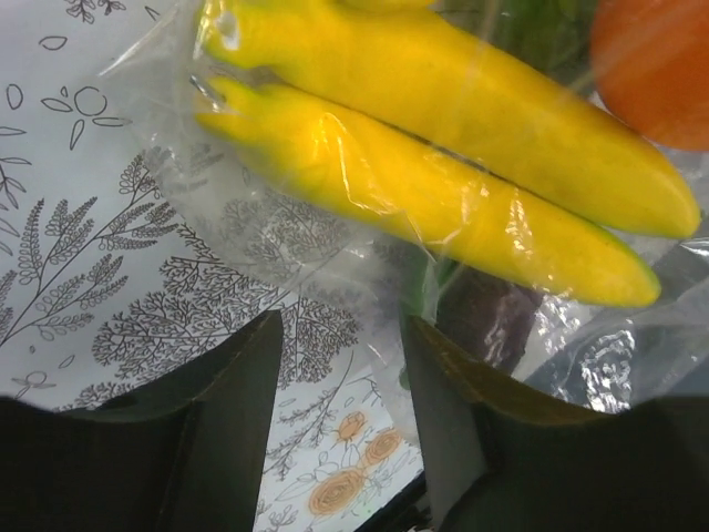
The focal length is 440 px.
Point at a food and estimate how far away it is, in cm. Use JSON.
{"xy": [321, 152], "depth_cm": 12.2}
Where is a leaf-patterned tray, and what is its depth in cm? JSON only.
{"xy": [116, 294], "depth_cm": 15.3}
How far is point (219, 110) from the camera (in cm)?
9.4
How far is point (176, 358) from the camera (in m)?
0.18
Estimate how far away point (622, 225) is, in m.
0.15
